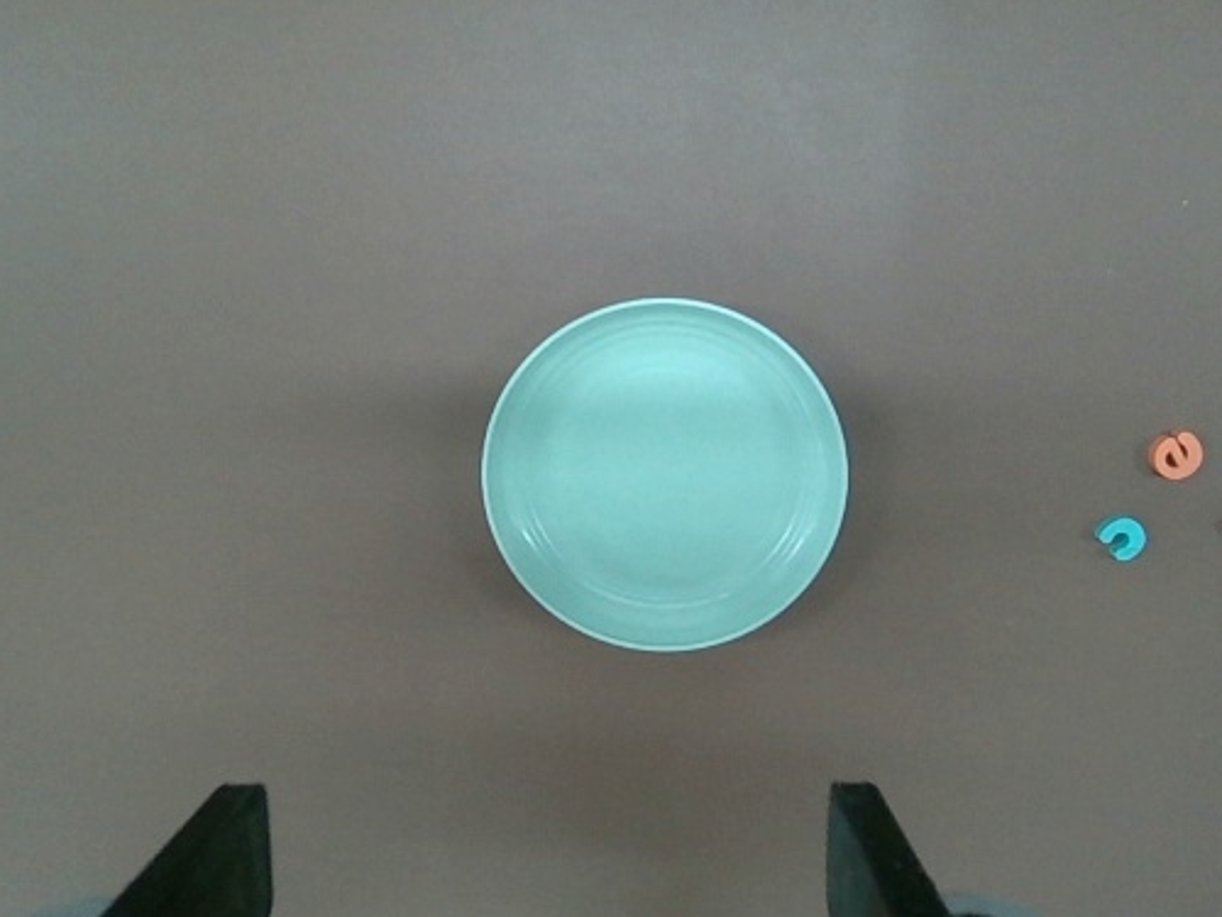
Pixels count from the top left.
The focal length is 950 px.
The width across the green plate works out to 197mm.
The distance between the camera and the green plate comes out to 532mm.
